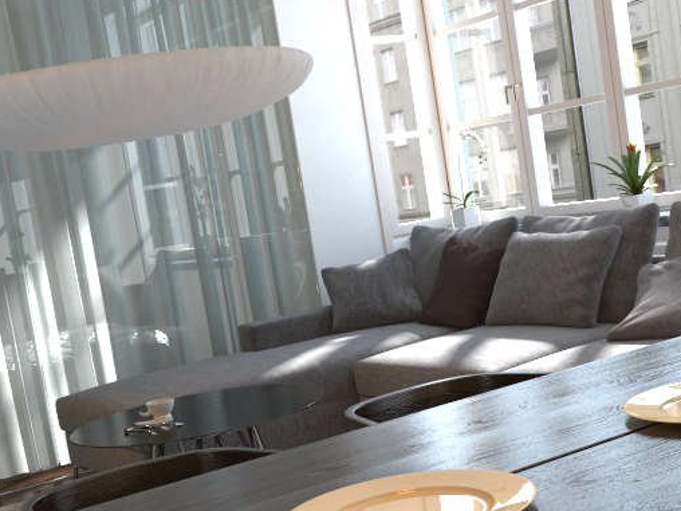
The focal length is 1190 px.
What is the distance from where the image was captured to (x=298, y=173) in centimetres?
627

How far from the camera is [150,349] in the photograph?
5.80 meters

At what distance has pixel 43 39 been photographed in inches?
220

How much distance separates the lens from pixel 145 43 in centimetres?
585

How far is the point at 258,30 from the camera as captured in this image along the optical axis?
6.18 m

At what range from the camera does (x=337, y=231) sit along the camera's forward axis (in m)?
6.38

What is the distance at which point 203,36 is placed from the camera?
6.01 metres

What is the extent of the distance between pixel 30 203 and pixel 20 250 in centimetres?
22

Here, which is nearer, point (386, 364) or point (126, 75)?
point (126, 75)

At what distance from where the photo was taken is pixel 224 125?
19.9 ft

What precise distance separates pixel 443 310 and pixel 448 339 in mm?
479

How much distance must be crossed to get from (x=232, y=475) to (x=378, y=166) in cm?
459

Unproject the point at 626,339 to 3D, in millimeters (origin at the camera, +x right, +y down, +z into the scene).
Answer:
(1029, 303, 4214)

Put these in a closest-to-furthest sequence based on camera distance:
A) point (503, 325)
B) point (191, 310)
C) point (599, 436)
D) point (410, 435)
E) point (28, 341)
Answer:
point (599, 436) < point (410, 435) < point (503, 325) < point (28, 341) < point (191, 310)

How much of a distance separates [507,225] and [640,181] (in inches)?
25.0

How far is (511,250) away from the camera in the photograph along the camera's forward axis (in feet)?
17.0

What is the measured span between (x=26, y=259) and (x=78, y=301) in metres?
0.31

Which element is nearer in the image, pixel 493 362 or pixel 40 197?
pixel 493 362

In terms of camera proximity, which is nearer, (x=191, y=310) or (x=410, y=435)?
(x=410, y=435)

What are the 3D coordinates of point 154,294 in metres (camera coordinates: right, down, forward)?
(-0.90, 0.19, 5.83)

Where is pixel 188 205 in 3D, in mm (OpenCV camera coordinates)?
(-751, -242, 5936)

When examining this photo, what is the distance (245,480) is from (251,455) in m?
0.28

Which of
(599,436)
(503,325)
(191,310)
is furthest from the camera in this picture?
(191,310)
